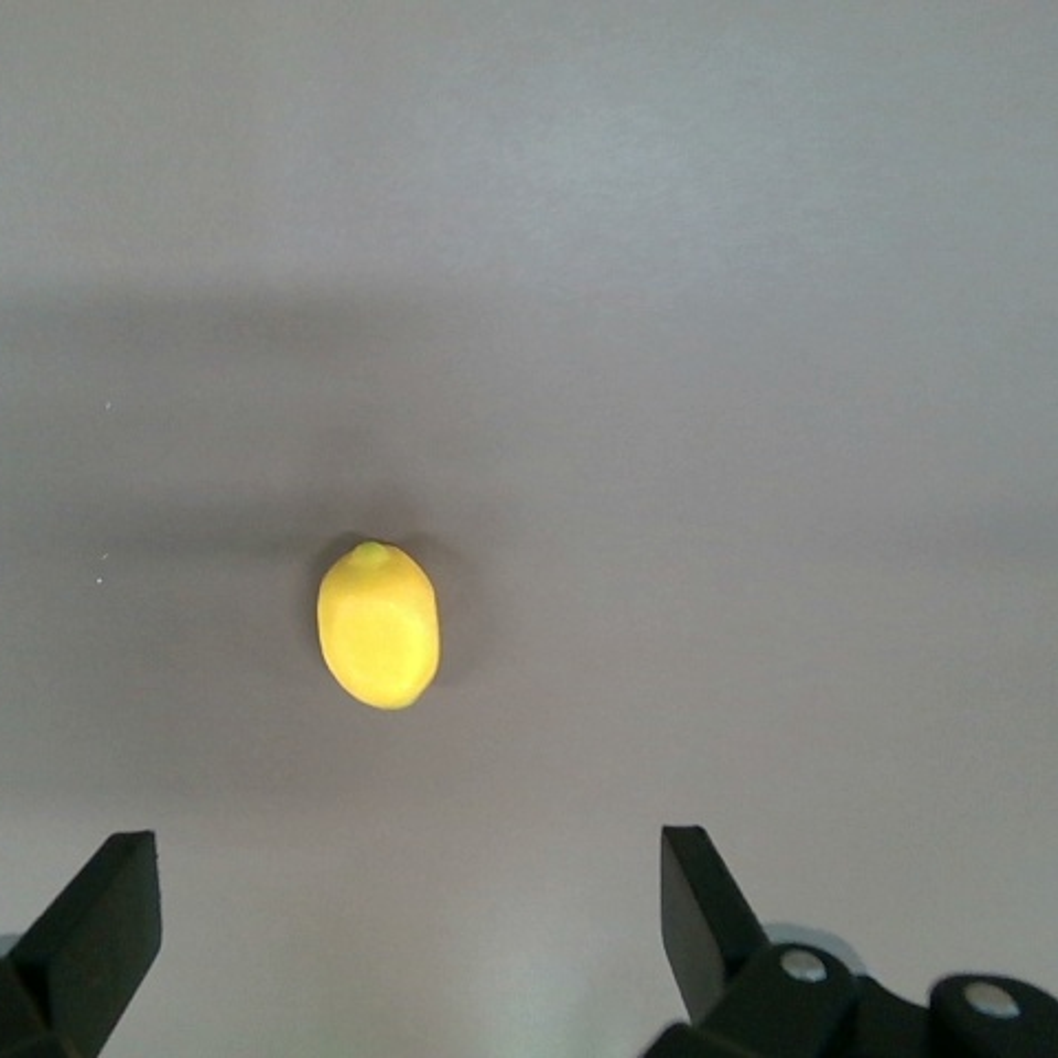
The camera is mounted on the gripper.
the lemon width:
2.3 in
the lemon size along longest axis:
3.3 in
